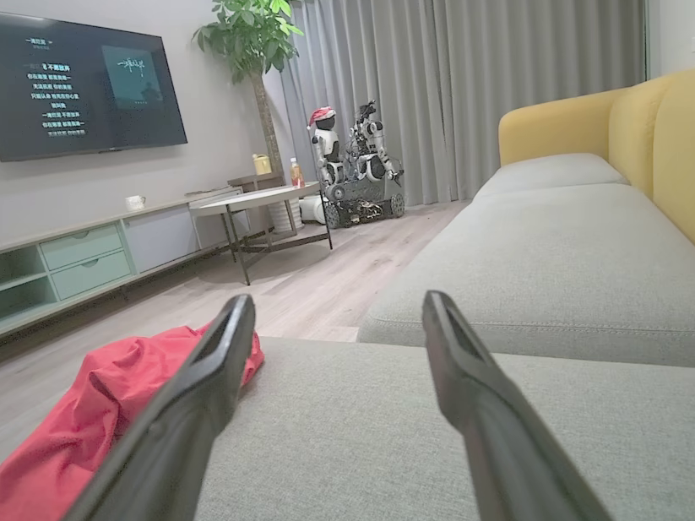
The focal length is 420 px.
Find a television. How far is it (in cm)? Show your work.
Position in the image: (72, 80)
Opposite edges: (64, 21), (77, 153)
Size in the image = √((77 − 64)² + (153 − 21)²) = 133 px
Real size ≈ 73.4 cm
Depth = focal length × real size ÷ size in the image = 420 × 73.4 ÷ 133 = 231.8 cm
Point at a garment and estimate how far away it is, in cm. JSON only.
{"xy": [46, 473], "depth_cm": 33.2}
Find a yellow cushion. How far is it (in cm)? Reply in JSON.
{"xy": [634, 110], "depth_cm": 146.7}
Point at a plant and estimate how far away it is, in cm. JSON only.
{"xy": [248, 35], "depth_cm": 324.4}
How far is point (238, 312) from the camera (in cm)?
10.1
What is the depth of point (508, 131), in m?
2.669
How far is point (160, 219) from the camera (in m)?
2.462
